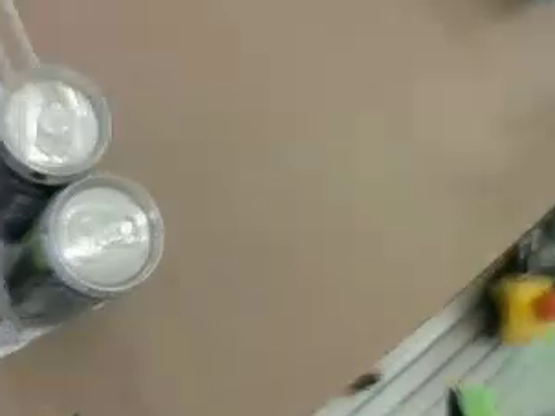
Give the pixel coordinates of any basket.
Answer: no basket in view
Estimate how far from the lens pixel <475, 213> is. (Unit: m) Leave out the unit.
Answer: 0.651
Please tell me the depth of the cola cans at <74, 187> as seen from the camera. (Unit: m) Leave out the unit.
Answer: 0.287
